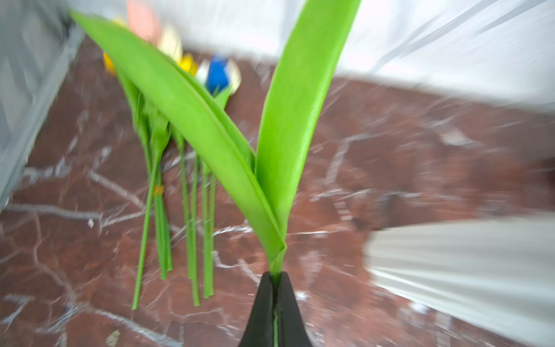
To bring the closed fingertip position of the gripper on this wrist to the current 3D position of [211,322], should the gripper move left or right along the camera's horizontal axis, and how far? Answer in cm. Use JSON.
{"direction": "left", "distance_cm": 7.8}

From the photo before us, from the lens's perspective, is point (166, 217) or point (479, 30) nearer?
point (166, 217)

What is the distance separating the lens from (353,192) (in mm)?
310

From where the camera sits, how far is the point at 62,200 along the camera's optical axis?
24.3 cm

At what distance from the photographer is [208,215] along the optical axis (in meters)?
0.265

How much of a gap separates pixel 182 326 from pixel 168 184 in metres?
0.162

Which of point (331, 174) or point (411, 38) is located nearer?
point (331, 174)

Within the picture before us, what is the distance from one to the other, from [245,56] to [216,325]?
385 mm

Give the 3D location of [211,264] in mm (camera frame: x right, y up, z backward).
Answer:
(-83, -109, -248)

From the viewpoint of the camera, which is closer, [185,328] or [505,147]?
[185,328]

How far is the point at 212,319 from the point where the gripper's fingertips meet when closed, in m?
0.196

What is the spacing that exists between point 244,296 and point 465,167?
0.435 metres

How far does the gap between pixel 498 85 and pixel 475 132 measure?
16.2cm

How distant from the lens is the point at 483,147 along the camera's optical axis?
0.380m

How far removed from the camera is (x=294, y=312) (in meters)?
0.068

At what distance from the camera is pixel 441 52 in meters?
0.380

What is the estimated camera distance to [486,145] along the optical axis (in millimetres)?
383

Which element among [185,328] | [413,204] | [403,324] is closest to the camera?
[185,328]

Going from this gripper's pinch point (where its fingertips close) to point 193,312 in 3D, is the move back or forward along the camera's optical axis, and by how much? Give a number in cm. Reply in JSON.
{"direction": "forward", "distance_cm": 13.8}

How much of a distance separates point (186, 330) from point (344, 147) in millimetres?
325

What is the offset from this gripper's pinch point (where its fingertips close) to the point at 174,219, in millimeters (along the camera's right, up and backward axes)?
(-134, -6, -163)

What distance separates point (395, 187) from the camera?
32.4 cm

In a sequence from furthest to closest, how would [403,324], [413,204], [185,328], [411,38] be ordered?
[411,38] → [413,204] → [403,324] → [185,328]

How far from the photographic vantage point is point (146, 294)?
23.0 centimetres

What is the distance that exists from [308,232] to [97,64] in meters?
0.403

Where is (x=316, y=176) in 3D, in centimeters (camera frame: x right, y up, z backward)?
(6.3, -0.5, -30.7)

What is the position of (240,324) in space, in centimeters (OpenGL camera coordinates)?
(-4.4, -17.3, -23.7)
